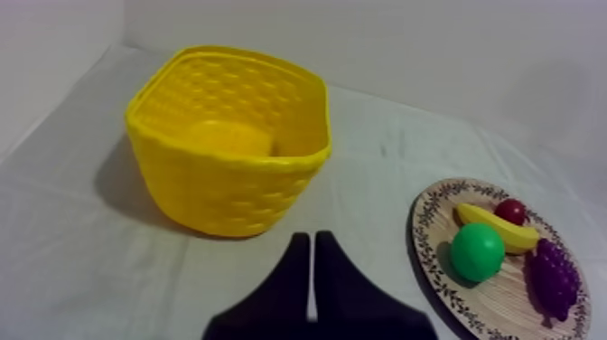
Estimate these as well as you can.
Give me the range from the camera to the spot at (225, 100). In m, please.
Approx. 0.475m
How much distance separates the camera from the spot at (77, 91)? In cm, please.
Approx. 47.2cm
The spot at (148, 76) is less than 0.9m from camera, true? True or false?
True
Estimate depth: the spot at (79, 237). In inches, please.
Approx. 11.4in
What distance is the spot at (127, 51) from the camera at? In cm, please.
Approx. 61.8cm
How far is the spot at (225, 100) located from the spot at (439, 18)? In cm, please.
Approx. 44.9cm
